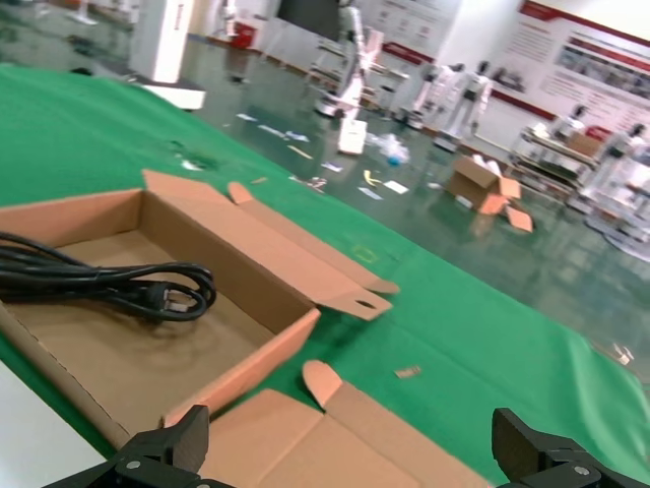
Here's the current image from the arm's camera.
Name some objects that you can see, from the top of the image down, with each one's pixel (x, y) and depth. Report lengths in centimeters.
1. wall poster: [414, 32], 688.7 cm
2. red bin: [245, 36], 765.5 cm
3. wall poster: [555, 61], 616.0 cm
4. metal cart: [548, 181], 629.8 cm
5. open cardboard box: [490, 193], 399.1 cm
6. black power cable: [30, 270], 29.6 cm
7. open cardboard box: [271, 276], 38.6 cm
8. brown cardboard scrap: [407, 373], 41.0 cm
9. open cardboard box: [272, 439], 27.2 cm

